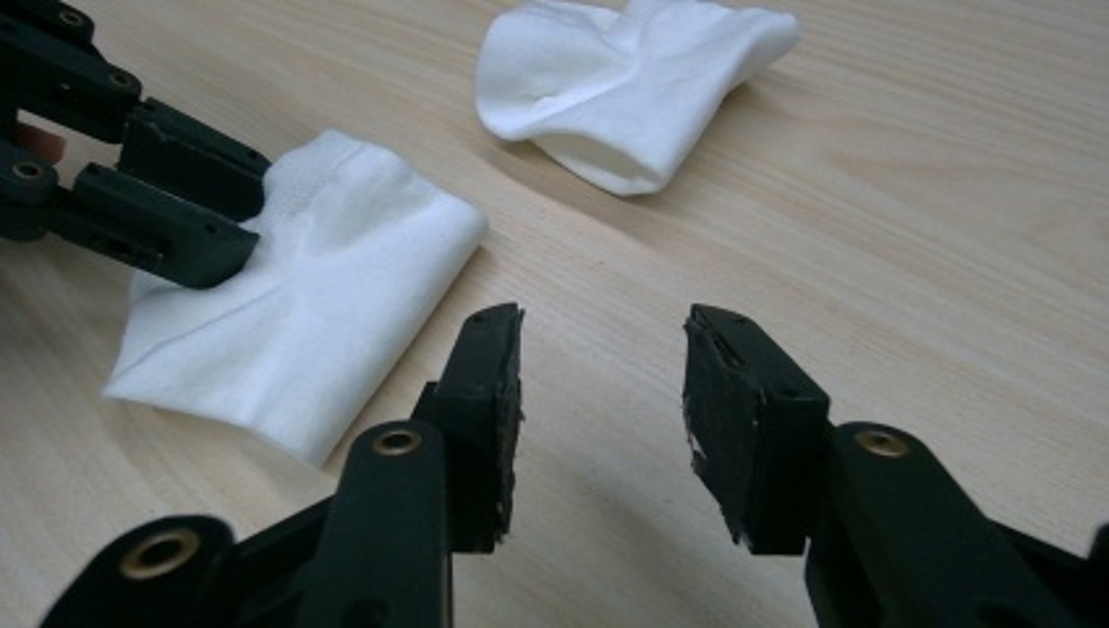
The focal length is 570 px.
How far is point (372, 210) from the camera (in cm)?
16.0
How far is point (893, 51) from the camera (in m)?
0.217
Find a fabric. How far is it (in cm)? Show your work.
Pixel: (262, 354)
Endpoints: (200, 414), (382, 149)
Span in the image = sqrt((382 - 200)^2 + (414 - 149)^2) = 321 px
True span ≈ 8.4 cm
Depth = focal length * true span / span in the image = 570 * 8.4 / 321 = 14.9 cm
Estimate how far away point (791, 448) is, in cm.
7.0
